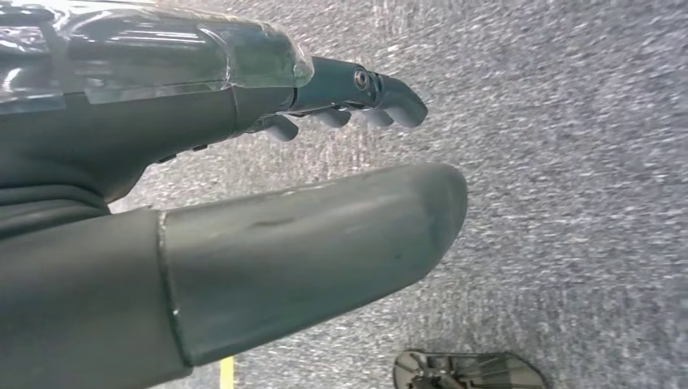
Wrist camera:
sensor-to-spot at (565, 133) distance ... 48 cm
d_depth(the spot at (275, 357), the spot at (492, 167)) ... 16 cm
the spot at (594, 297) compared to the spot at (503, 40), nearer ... the spot at (594, 297)
